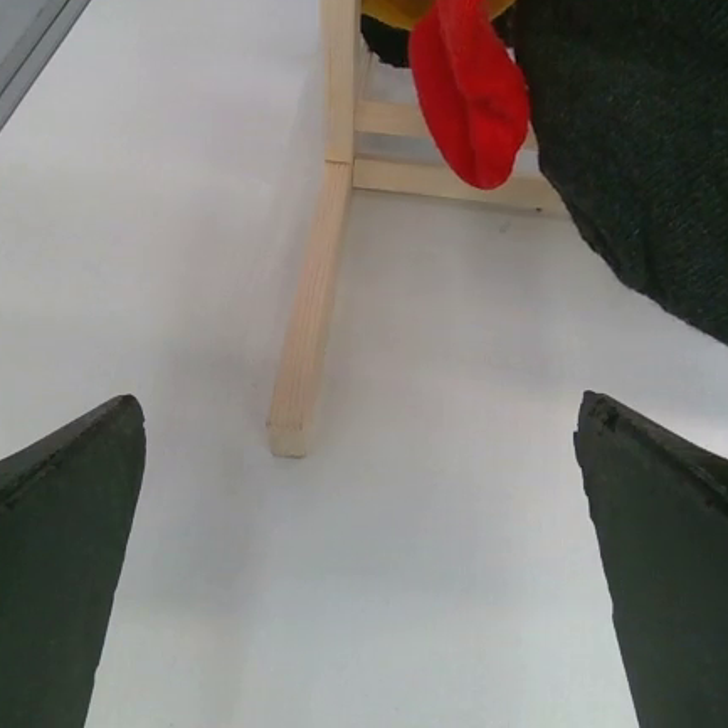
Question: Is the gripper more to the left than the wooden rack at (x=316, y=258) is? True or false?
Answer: False.

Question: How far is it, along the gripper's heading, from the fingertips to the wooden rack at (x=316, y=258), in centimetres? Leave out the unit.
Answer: 12

